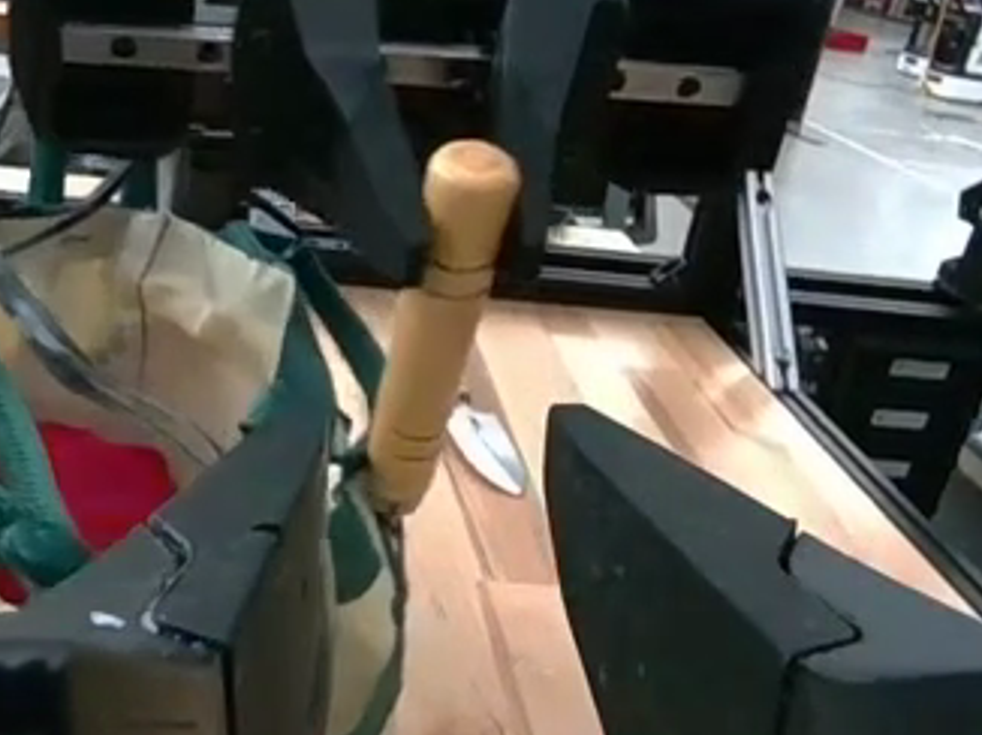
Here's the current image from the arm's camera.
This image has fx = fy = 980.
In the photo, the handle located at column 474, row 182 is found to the right of the gripper.
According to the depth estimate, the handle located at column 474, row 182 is 17 cm from the camera.
